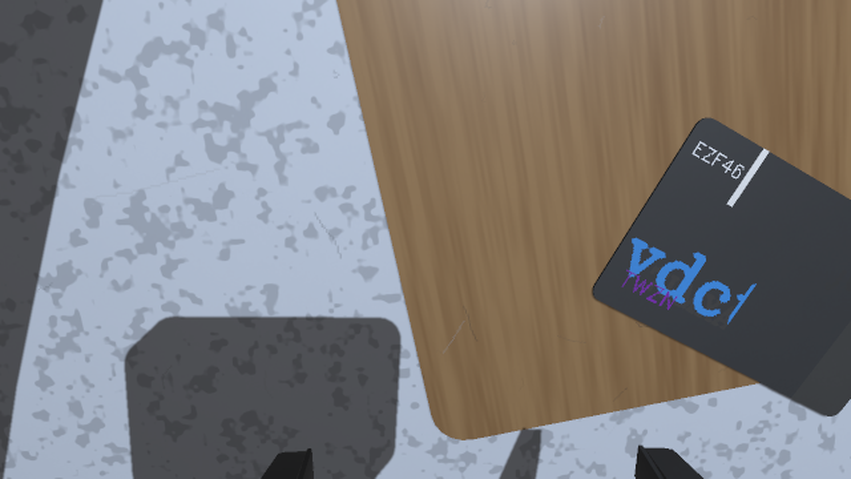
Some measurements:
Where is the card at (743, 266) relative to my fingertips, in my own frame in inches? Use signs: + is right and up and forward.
3.0, 0.9, 1.9
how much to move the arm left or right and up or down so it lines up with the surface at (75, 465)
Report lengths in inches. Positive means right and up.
-4.3, -1.4
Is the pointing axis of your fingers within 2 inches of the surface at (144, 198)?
no
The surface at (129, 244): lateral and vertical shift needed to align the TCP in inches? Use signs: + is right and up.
-3.4, 1.2
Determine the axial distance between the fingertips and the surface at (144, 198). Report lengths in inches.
1.9
